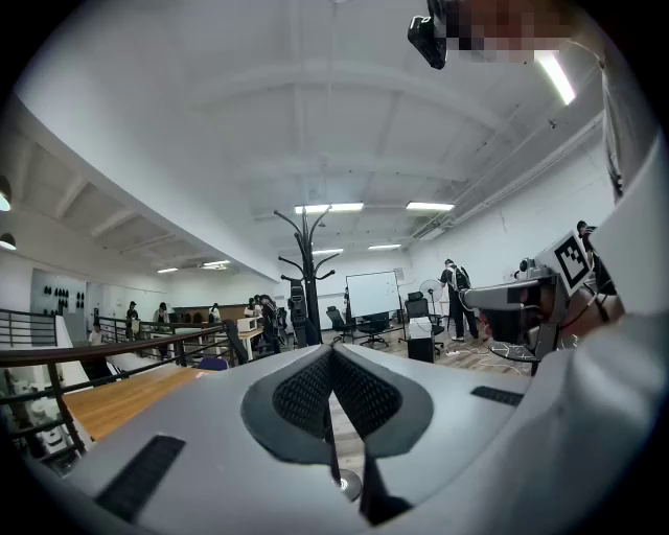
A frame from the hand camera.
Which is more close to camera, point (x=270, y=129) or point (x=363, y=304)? point (x=270, y=129)
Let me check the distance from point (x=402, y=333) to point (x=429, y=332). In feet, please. approx. 7 feet
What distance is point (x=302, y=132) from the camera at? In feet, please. approx. 6 feet
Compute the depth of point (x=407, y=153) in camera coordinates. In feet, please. approx. 8 feet
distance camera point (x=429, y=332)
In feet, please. approx. 6 feet
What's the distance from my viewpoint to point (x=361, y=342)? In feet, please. approx. 13 feet
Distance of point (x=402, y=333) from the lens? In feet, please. approx. 13 feet
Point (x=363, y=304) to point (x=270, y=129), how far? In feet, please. approx. 12 feet
